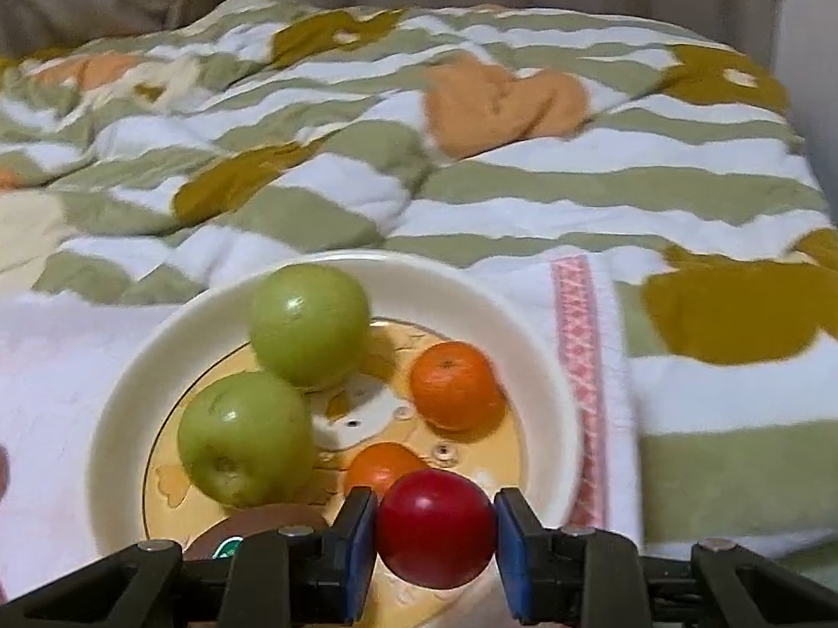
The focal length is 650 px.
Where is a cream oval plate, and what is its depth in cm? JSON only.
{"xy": [143, 495], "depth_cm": 25.6}
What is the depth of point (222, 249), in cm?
60.8
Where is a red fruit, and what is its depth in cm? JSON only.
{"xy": [433, 526], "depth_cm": 12.8}
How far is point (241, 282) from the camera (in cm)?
30.3
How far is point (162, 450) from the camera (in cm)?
27.3
